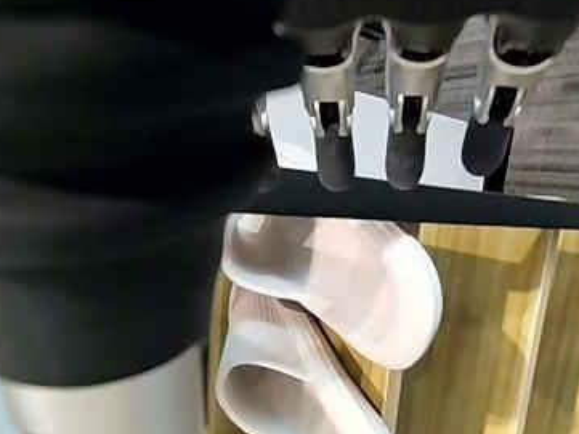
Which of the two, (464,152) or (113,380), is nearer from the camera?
(113,380)

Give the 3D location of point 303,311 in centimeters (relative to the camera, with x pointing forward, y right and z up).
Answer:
(38.6, 1.2, -7.3)

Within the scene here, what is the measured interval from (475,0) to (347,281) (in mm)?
270

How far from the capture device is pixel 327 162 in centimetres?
17.2

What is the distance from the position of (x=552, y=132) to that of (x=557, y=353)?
30.7cm

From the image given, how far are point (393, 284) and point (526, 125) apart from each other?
1.786 ft

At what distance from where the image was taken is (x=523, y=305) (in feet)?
1.420

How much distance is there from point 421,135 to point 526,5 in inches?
3.66

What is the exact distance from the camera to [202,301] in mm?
63

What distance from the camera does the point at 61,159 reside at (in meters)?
0.046

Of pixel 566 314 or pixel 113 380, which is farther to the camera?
pixel 566 314

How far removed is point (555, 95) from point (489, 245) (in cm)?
35.2

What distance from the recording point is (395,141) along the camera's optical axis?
169 millimetres

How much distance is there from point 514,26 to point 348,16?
43 millimetres

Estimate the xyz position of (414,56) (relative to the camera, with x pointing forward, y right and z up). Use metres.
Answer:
(0.131, 0.032, 0.040)

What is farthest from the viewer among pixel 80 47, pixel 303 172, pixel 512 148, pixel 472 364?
pixel 512 148

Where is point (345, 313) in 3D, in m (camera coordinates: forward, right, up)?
(0.329, 0.038, -0.064)

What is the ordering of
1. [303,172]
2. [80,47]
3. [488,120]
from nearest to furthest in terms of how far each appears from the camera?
[80,47] < [488,120] < [303,172]

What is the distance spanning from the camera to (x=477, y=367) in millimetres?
464

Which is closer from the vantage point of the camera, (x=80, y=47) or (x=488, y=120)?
(x=80, y=47)

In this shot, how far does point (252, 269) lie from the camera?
14.84 inches

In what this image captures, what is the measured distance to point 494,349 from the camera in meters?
0.451

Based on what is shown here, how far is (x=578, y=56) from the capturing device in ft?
2.221
